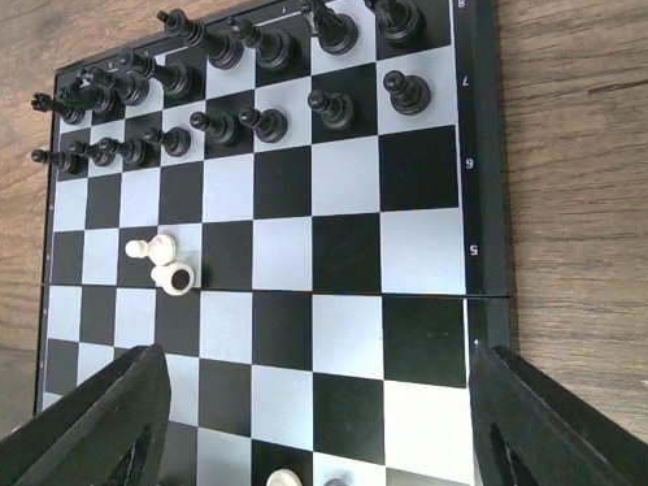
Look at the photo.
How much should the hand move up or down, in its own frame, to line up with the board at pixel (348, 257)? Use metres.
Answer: 0.041 metres down
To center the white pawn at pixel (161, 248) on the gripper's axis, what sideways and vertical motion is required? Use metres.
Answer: 0.078 metres left and 0.061 metres down
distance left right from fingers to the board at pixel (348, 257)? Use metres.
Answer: 0.013 metres right
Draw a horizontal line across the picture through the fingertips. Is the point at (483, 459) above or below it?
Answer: below
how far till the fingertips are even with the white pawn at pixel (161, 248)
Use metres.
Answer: 0.146 metres
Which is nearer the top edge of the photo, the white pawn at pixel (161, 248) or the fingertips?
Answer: the white pawn at pixel (161, 248)
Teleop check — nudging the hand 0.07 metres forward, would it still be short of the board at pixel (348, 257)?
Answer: yes
